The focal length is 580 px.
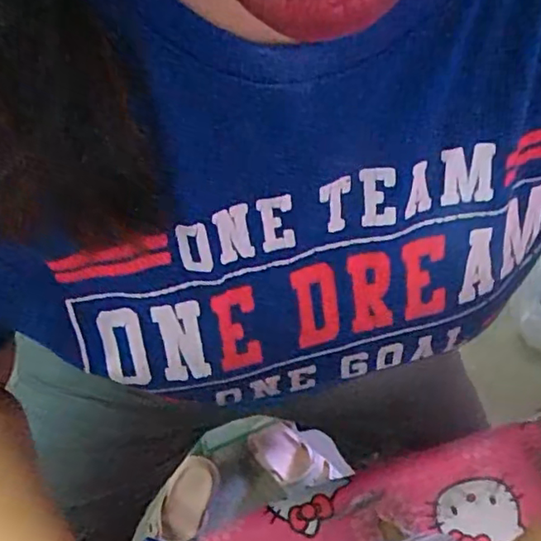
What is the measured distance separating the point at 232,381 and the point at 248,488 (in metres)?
0.966

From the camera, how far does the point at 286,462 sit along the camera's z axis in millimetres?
1174

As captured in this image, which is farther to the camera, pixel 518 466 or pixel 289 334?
pixel 518 466

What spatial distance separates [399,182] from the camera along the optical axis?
265 millimetres

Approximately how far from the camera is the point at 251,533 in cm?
53.2

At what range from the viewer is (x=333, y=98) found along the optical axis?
23.3 centimetres

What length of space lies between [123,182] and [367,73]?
10.5 cm

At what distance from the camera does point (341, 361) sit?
13.13 inches

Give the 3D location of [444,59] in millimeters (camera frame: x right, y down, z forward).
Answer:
(68, -82, 228)

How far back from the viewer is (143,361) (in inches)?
11.72

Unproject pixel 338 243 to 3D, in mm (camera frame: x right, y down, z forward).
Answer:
(33, -13, 284)

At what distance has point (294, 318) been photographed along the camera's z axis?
0.992ft

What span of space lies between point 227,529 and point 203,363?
29.9cm

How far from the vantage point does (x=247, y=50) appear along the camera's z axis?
0.701 feet

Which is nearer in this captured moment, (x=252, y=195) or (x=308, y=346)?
(x=252, y=195)

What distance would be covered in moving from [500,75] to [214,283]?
153 mm

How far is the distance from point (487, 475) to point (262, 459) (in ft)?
2.255

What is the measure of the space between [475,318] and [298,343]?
0.105 metres

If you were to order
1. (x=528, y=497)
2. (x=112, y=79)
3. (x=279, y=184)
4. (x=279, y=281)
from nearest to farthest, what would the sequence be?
1. (x=112, y=79)
2. (x=279, y=184)
3. (x=279, y=281)
4. (x=528, y=497)

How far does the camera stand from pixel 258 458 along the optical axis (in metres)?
1.179

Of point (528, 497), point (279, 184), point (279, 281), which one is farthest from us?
point (528, 497)

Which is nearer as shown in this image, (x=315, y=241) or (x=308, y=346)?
(x=315, y=241)

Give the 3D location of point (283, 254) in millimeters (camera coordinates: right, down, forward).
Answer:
(6, -8, 280)
